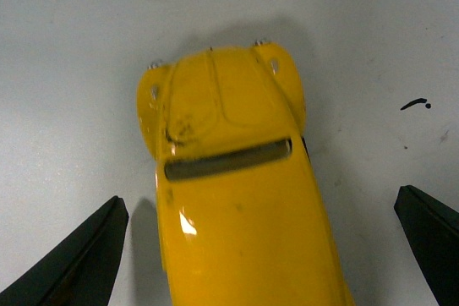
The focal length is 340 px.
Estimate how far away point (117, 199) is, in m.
0.097
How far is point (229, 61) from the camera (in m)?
0.089
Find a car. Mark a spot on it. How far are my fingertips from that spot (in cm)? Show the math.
Where the fingertips would meet: pixel (246, 201), depth ≈ 10.0 cm
Car: pixel (237, 199), depth ≈ 7.8 cm
Ahead = object depth − fingertip depth = 7.8 − 10.0 = -2.2 cm
Right of the fingertips ≈ -0.4 cm
Down from the fingertips ≈ -0.5 cm
Straight-line distance = √(ahead² + right² + down²) = √((-2.2)² + (-0.4)² + (-0.5)²) = 2.3 cm
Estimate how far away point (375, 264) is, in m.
0.103
